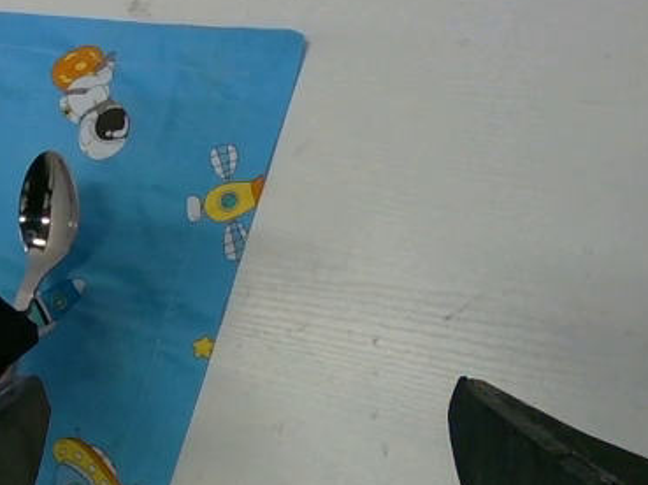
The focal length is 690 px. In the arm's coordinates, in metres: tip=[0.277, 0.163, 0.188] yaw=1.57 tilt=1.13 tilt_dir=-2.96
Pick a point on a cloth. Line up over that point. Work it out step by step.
Cloth: pixel (162, 116)
Going straight down, the gripper lands at: (392, 432)
Offset right in the picture ≈ -0.123 m
Offset up in the picture ≈ 0.182 m
Picture right, in the arm's axes = (cos(yaw), sin(yaw)) = (cos(1.57), sin(1.57)) = (0.001, 1.000)
Picture up, in the arm's axes = (-sin(yaw), cos(yaw)) = (-1.000, 0.001)
Move = offset right × picture right + offset up × picture up = -0.123 × (0.001, 1.000) + 0.182 × (-1.000, 0.001) = (-0.182, -0.123) m
Target = tip + move = (0.277, 0.163) + (-0.182, -0.123) = (0.095, 0.040) m
Length of the move = √((-0.182)² + (-0.123)²) = 0.220 m
Lined up before moving (within 0.02 m)? 0.220 ≥ 0.02, so no
